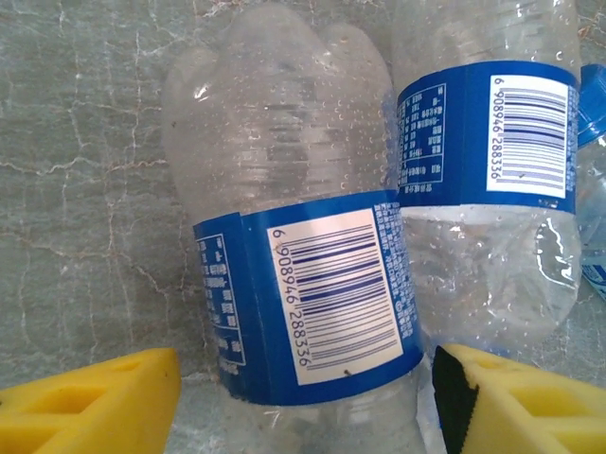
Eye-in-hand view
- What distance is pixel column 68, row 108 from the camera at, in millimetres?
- 118 mm
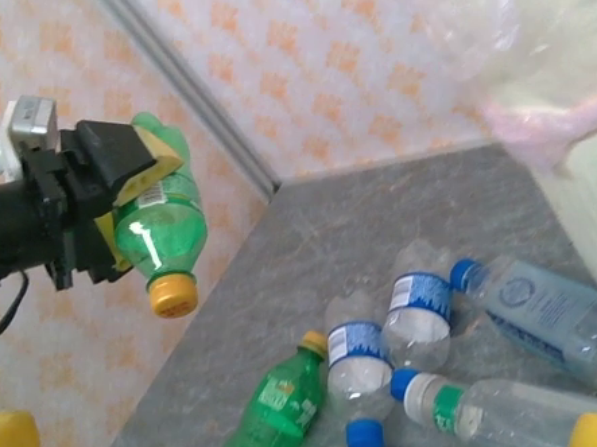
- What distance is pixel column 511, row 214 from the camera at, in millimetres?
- 554 mm
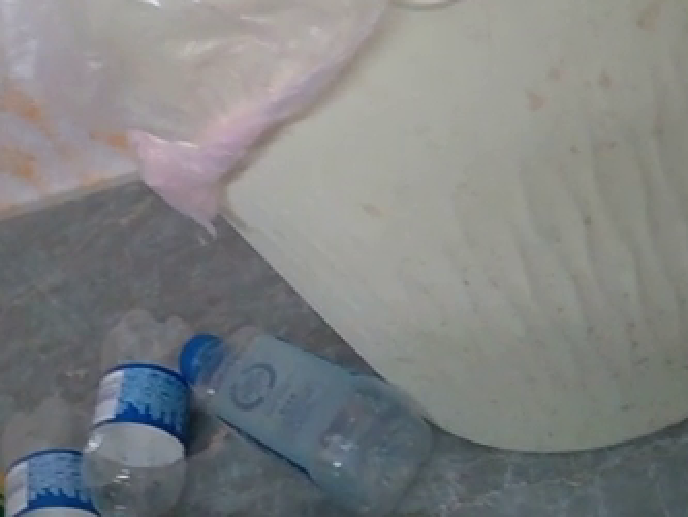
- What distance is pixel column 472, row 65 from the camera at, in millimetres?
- 215 mm
